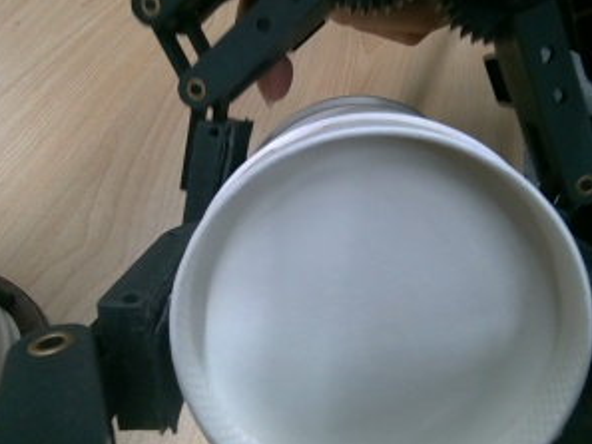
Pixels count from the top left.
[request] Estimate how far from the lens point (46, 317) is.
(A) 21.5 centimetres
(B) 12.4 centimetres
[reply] (A) 21.5 centimetres
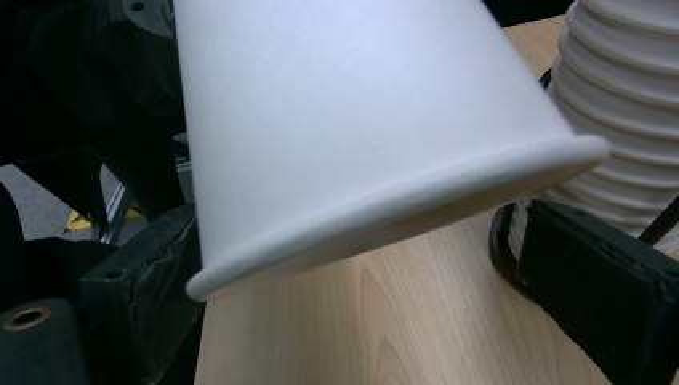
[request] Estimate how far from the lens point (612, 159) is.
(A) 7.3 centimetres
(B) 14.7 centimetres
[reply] (B) 14.7 centimetres
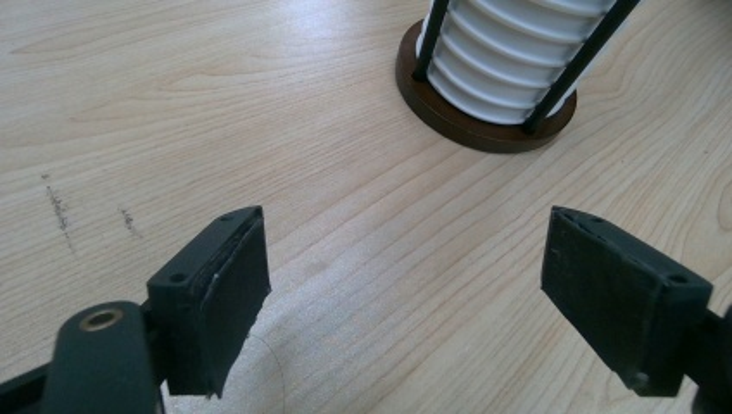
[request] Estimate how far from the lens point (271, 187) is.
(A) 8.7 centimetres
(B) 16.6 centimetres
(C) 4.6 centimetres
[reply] (B) 16.6 centimetres
